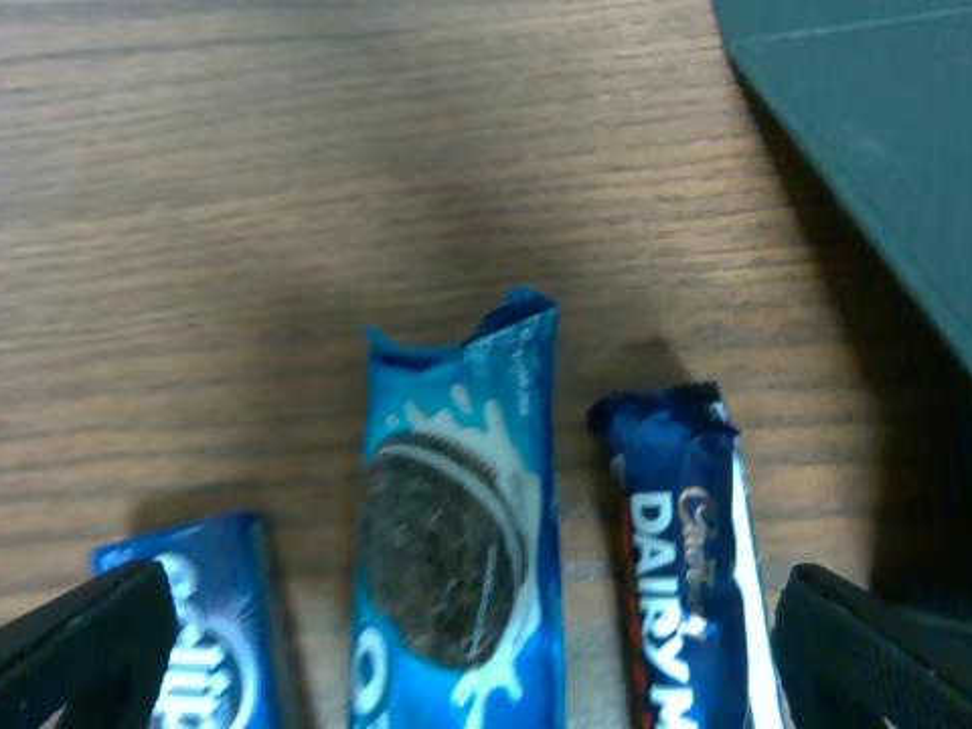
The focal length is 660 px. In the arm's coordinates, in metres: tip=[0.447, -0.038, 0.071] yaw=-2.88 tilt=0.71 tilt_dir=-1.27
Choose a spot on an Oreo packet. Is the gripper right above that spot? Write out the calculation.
Oreo packet: pixel (454, 547)
Going straight down, the gripper lands at: (467, 581)
Offset right in the image ≈ -0.003 m
Offset up in the image ≈ 0.007 m
Image right, in the arm's axes = (cos(yaw), sin(yaw)) = (cos(-2.88), sin(-2.88)) = (-0.966, -0.259)
Image up, in the arm's axes = (-sin(yaw), cos(yaw)) = (0.259, -0.966)
Move = offset right × image right + offset up × image up = -0.003 × (-0.966, -0.259) + 0.007 × (0.259, -0.966) = (0.005, -0.006) m
Goal = tip + move = (0.447, -0.038) + (0.005, -0.006) = (0.452, -0.044) m
Length of the move = √(0.005² + (-0.006)²) = 0.008 m
Lined up (within 0.02 m)? 0.008 < 0.02, so yes
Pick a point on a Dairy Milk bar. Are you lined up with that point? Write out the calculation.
Dairy Milk bar: pixel (687, 568)
Going straight down, the gripper lands at: (467, 581)
Offset right in the image ≈ 0.048 m
Offset up in the image ≈ 0.003 m
Image right, in the arm's axes = (cos(yaw), sin(yaw)) = (cos(-2.88), sin(-2.88)) = (-0.966, -0.259)
Image up, in the arm's axes = (-sin(yaw), cos(yaw)) = (0.259, -0.966)
Move = offset right × image right + offset up × image up = 0.048 × (-0.966, -0.259) + 0.003 × (0.259, -0.966) = (-0.046, -0.015) m
Goal = tip + move = (0.447, -0.038) + (-0.046, -0.015) = (0.401, -0.053) m
Length of the move = √((-0.046)² + (-0.015)²) = 0.048 m
Lined up (within 0.02 m)? 0.048 ≥ 0.02, so no
